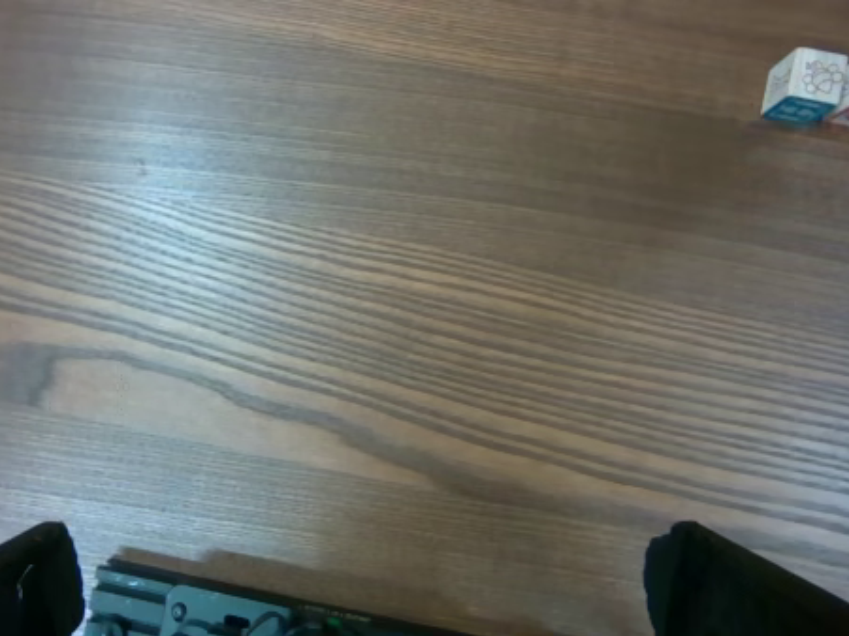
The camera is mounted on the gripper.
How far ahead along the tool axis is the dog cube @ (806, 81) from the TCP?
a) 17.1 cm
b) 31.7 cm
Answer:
b)
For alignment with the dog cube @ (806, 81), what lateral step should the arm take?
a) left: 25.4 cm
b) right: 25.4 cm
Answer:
b)
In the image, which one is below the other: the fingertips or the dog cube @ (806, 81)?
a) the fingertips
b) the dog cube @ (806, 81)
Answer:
a)
